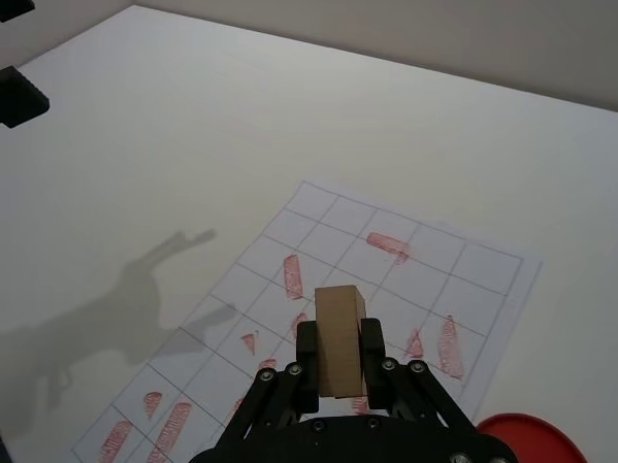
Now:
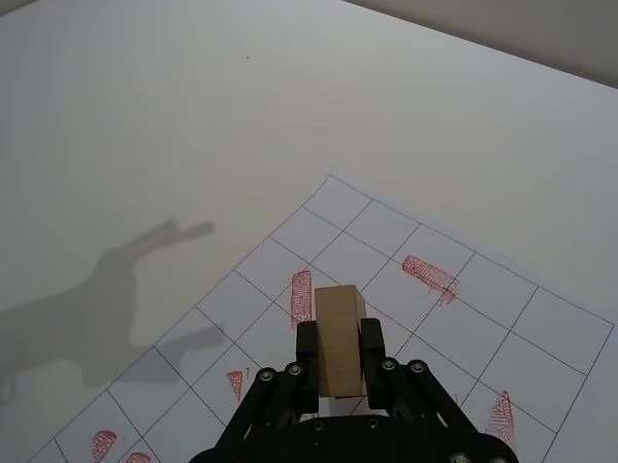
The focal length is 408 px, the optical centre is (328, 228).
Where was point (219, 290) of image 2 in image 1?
[226, 279]
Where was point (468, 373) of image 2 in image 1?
[423, 308]
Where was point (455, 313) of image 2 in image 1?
[409, 268]
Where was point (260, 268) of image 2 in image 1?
[257, 258]
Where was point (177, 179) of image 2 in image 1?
[179, 201]
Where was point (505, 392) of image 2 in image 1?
[449, 316]
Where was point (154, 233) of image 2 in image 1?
[166, 244]
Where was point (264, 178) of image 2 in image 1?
[251, 191]
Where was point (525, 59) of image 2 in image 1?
[447, 75]
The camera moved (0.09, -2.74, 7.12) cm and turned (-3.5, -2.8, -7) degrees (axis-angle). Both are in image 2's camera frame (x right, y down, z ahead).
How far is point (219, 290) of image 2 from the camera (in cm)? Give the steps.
Same point in image 1: (226, 279)
Lens distortion: small
Without the rotation = (226, 279) rotated by (3.5, 2.8, 7) degrees = (244, 242)
Parallax in y = 242 - 290 = -48 px
Pixels from centre = 242 - 228 = 14 px
Depth = (focal length × move down - pixels from centre × move ahead) / parallax = (408 × (-2.74) - 14 × 7.12) / (-48) = (-1117.92 - 99.68) / (-48) = -1217.6 / (-48) = 25.4 cm
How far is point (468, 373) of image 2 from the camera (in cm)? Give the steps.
Same point in image 1: (423, 308)
Lens distortion: small
Without the rotation = (423, 308) rotated by (3.5, 2.8, 7) degrees = (434, 295)
Parallax in y = 295 - 373 = -78 px
Pixels from centre = 295 - 228 = 67 px
Depth = (focal length × move down - pixels from centre × move ahead) / parallax = (408 × (-2.74) - 67 × 7.12) / (-78) = (-1117.92 - 477.04) / (-78) = -1594.96 / (-78) = 20.4 cm
